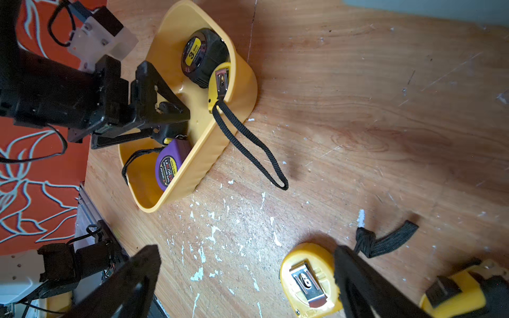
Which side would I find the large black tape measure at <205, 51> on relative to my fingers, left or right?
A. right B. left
B. left
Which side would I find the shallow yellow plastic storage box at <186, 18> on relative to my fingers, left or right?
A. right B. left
B. left
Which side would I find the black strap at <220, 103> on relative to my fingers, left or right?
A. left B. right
A. left
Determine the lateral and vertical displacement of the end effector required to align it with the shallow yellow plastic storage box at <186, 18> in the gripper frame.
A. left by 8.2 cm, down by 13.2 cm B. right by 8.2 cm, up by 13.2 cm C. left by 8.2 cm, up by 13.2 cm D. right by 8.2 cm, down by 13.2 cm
C. left by 8.2 cm, up by 13.2 cm
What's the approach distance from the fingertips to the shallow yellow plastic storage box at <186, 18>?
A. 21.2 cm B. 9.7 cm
A. 21.2 cm
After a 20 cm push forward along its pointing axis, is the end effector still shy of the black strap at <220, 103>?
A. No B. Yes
A. No
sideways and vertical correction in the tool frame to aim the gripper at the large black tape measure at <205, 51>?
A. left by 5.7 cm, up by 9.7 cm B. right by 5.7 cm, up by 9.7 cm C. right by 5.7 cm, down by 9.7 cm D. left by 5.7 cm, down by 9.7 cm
A. left by 5.7 cm, up by 9.7 cm
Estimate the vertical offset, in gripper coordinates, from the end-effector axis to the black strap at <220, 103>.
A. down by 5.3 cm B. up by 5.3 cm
B. up by 5.3 cm
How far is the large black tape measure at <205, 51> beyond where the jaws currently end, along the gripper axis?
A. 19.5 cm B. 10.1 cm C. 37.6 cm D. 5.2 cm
A. 19.5 cm
